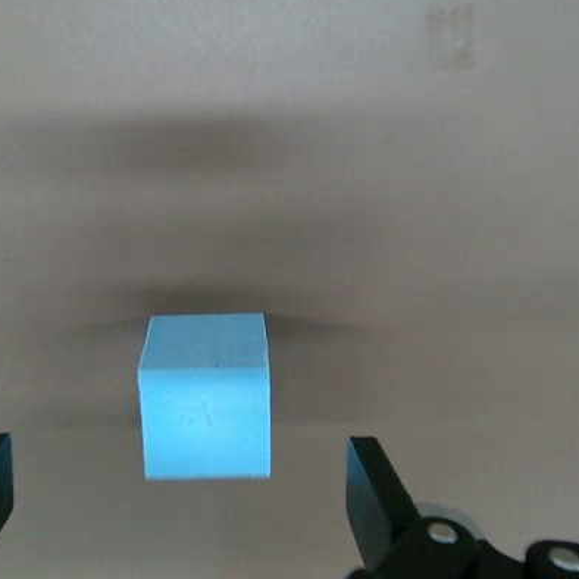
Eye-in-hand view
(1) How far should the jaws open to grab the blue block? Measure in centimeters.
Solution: approximately 5.5 centimetres
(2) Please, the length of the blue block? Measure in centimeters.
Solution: approximately 8.0 centimetres
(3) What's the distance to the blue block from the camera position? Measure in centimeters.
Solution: approximately 24.7 centimetres
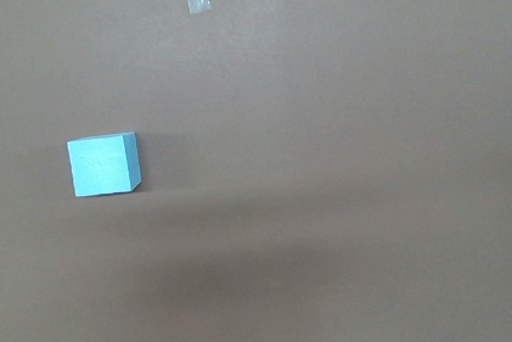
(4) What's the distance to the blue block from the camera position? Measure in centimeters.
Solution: approximately 50.1 centimetres
